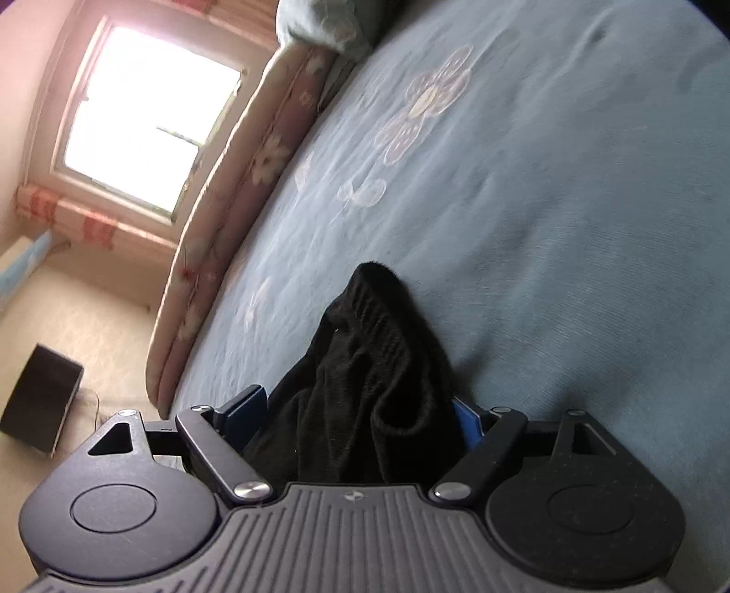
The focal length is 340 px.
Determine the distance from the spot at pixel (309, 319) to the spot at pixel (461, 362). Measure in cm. Estimated: 20.0 centimetres.
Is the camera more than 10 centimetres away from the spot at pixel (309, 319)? Yep
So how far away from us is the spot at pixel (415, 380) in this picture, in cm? The spot at pixel (415, 380) sits about 14.2 centimetres away.
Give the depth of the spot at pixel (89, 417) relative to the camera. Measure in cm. I'd estimate 164.0 centimetres.
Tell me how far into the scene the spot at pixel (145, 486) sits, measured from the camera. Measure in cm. Close to 5.1 centimetres.
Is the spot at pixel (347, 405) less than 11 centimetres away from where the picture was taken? Nope
